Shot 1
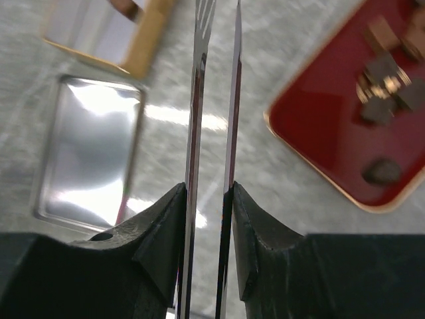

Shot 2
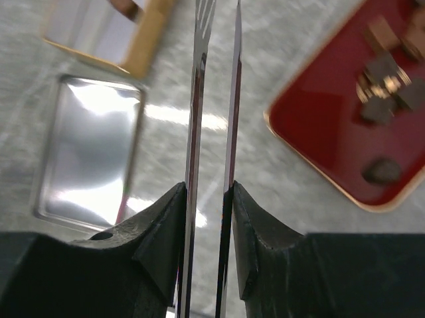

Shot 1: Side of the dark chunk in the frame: right.
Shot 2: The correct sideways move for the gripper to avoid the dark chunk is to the left.
